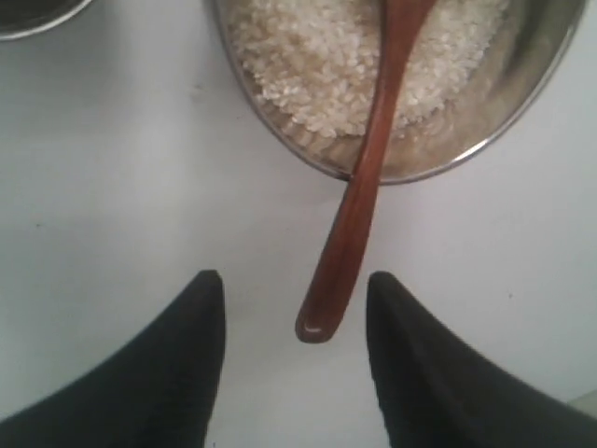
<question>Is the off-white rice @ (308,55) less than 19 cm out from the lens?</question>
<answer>yep</answer>
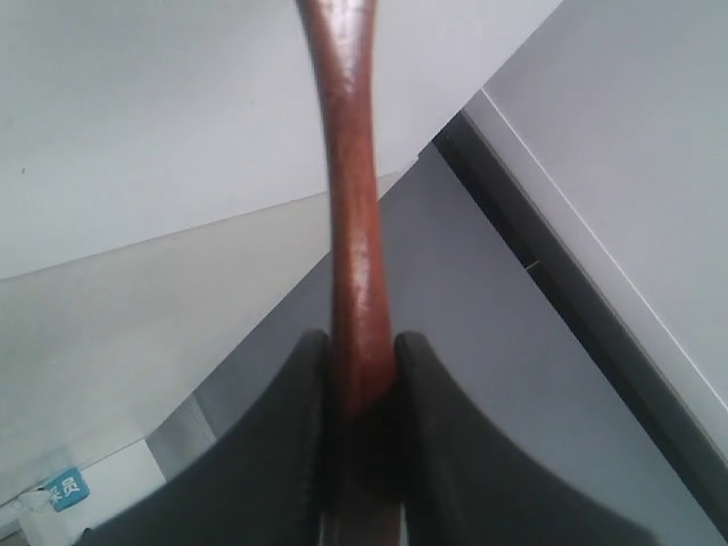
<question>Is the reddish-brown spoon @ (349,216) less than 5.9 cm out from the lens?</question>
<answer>nope</answer>
